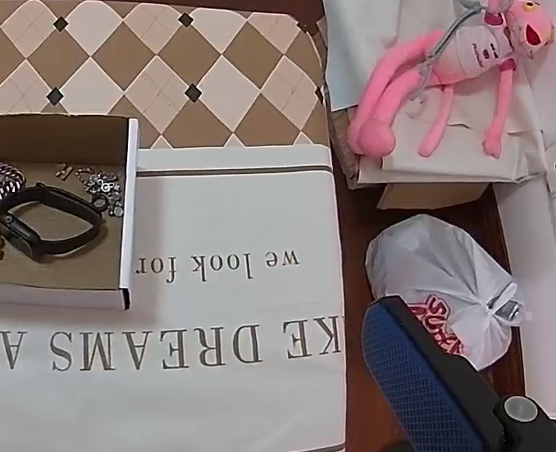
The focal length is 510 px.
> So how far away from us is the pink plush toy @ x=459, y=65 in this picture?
79.3 cm, roughly.
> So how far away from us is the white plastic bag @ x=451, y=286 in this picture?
75.8 cm, roughly.
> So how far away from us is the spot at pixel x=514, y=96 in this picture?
79.1 cm, roughly.
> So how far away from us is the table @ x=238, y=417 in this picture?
34.6 cm, roughly.
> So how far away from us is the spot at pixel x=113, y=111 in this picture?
40.0 cm, roughly.
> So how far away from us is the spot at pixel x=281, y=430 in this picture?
35.1 cm, roughly.
